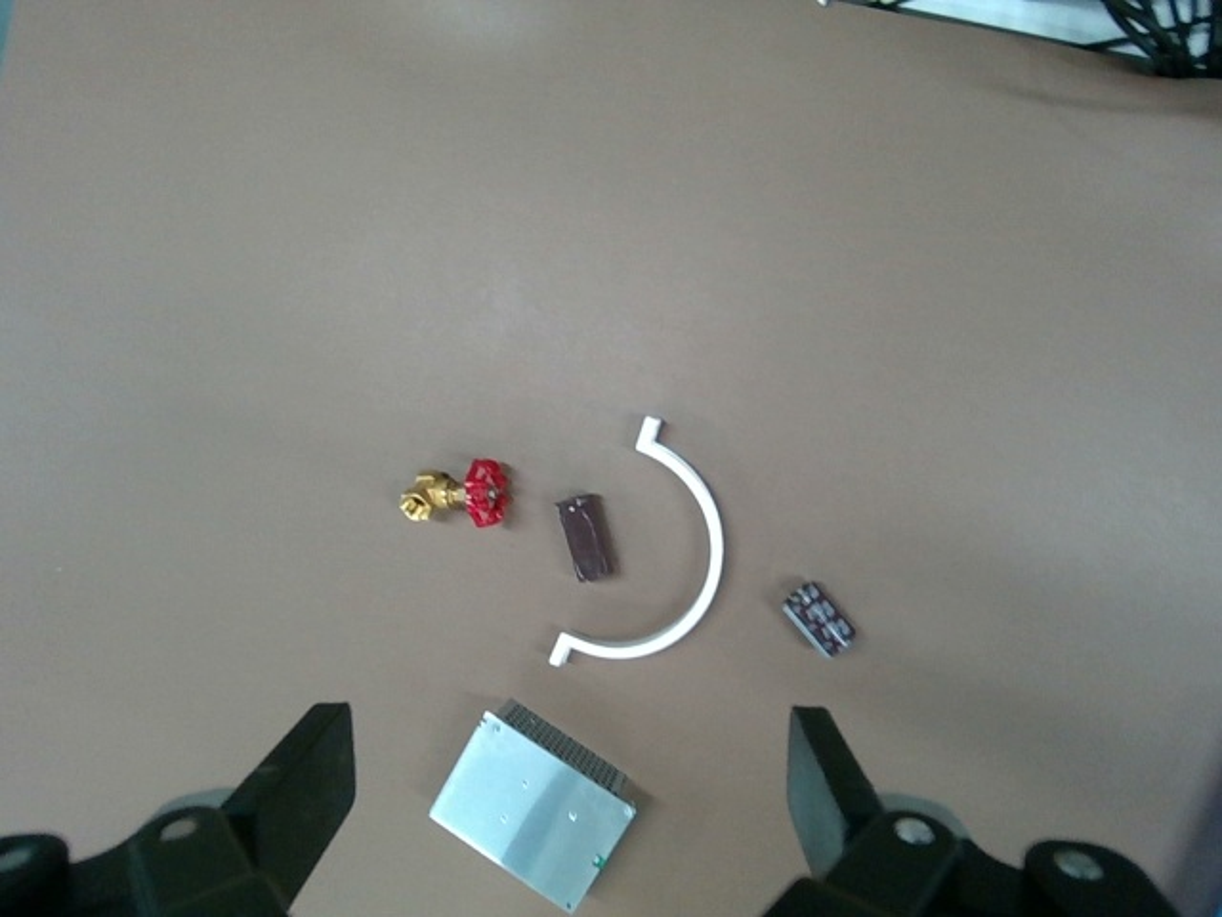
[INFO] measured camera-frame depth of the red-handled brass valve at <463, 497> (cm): 55.6
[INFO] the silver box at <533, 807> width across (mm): 131
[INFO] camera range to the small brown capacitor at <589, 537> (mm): 543
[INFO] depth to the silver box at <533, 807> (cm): 54.4
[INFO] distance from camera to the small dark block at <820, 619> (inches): 20.1
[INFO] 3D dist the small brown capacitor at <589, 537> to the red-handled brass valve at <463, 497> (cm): 10.0
